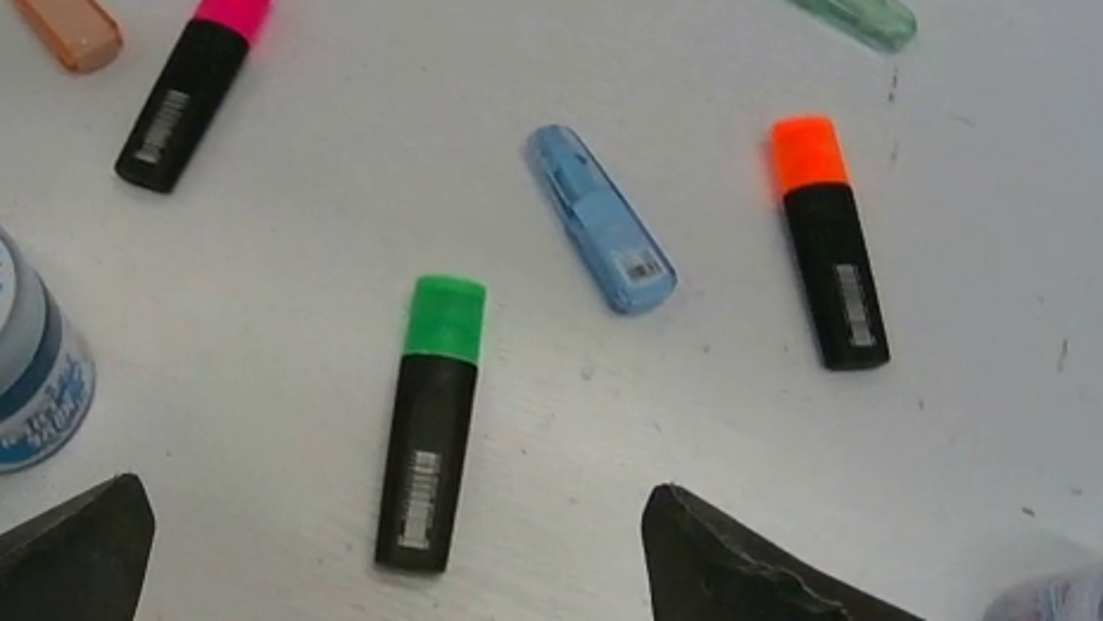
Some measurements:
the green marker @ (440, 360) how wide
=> Approx. 1.0 in
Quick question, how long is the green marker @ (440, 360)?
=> Approx. 4.1 in
